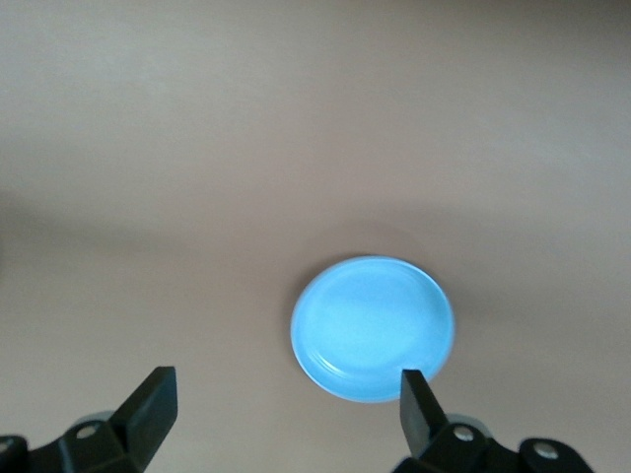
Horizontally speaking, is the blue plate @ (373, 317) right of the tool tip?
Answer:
Yes.
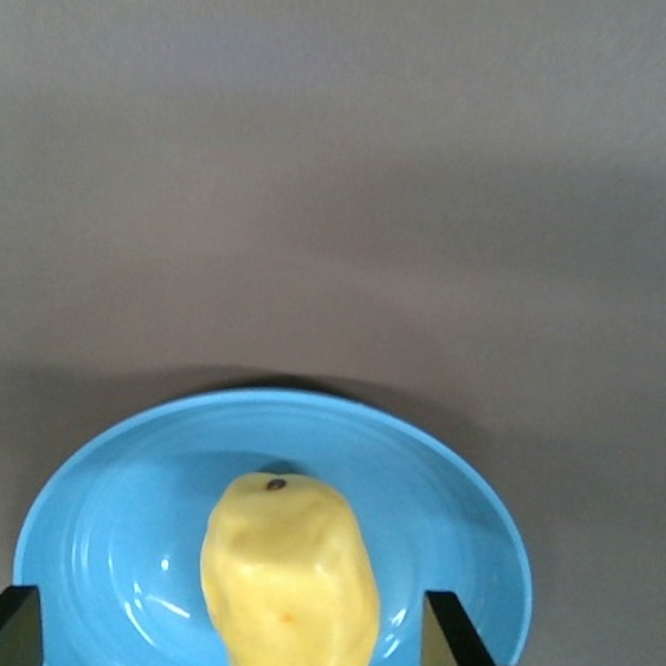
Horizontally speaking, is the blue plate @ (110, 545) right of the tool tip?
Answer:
No.
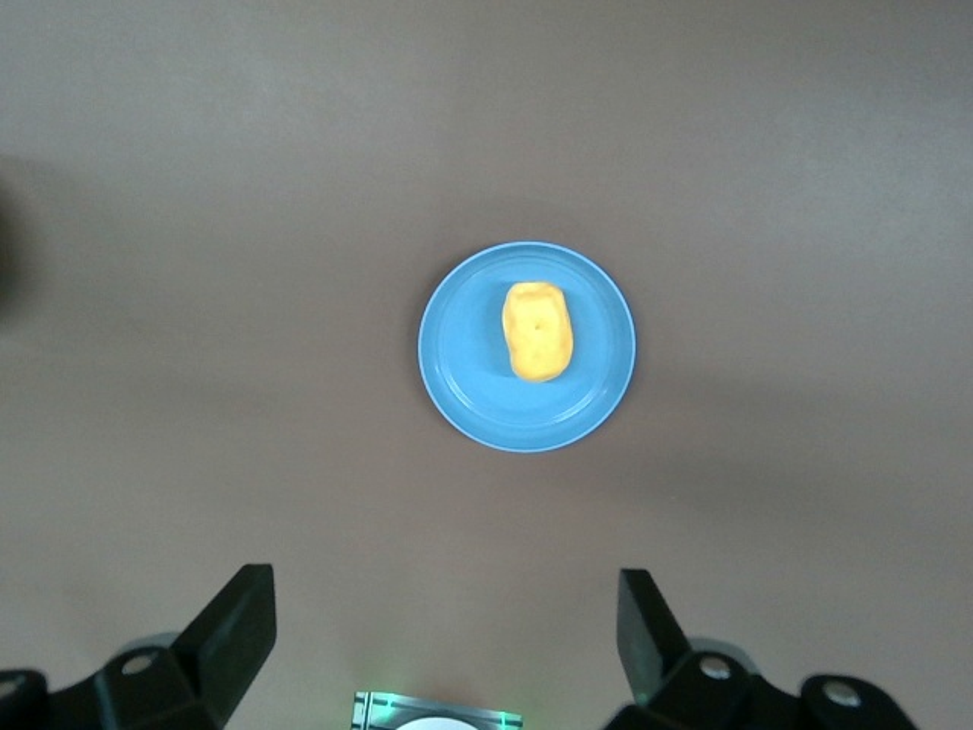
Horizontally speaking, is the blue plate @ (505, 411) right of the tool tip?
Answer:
Yes.
